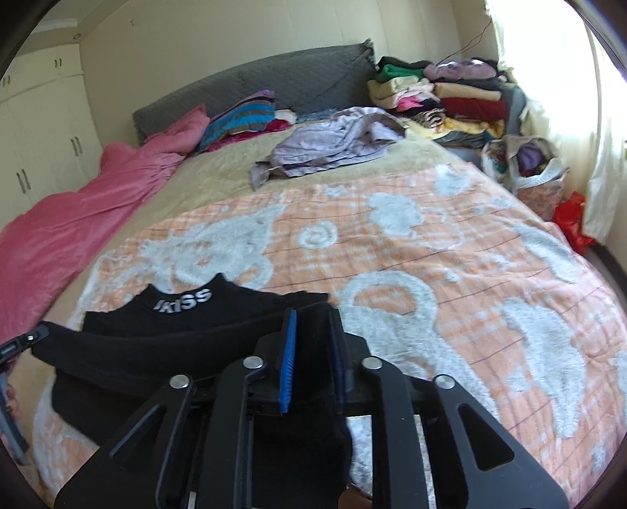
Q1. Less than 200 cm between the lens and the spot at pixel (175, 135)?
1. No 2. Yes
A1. 2

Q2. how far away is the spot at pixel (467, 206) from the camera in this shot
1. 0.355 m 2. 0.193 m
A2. 1

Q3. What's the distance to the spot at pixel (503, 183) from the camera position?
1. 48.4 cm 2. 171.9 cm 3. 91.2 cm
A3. 3

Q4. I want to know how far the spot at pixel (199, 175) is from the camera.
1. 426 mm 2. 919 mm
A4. 2

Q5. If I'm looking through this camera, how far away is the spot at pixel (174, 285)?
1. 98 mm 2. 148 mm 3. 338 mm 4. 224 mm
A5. 3

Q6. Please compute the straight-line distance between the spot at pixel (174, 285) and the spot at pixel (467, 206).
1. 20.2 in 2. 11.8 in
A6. 1

